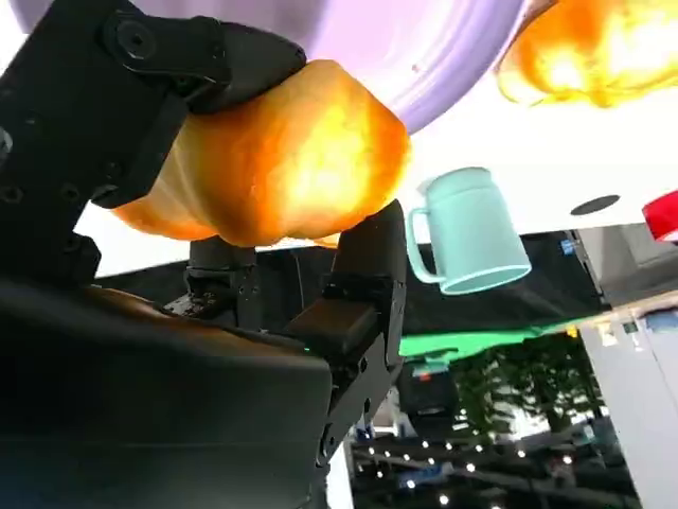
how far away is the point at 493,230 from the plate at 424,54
about 17cm
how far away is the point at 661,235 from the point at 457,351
about 60cm
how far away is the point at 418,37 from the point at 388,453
about 426cm
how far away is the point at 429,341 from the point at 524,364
about 338cm
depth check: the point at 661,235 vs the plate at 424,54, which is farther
the point at 661,235
